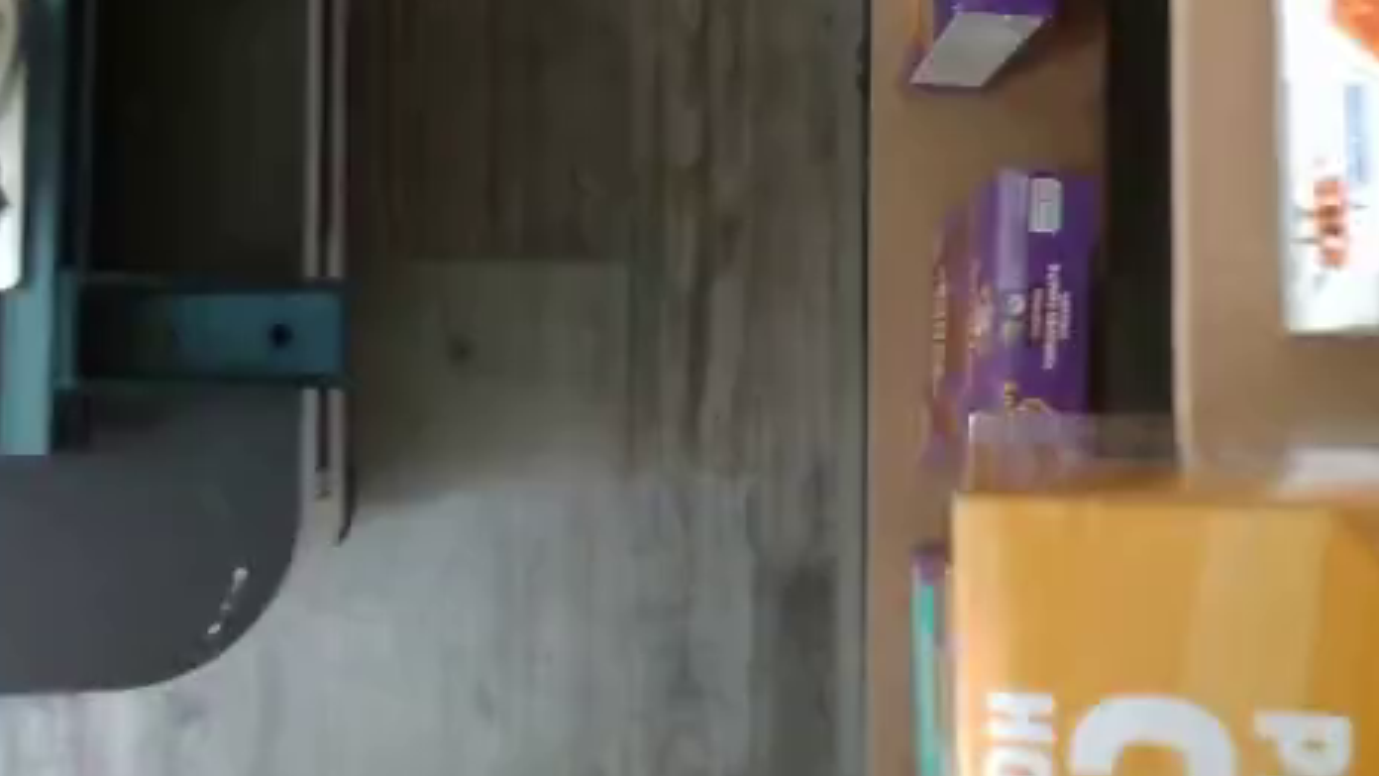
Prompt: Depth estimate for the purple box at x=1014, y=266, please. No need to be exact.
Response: 0.81 m

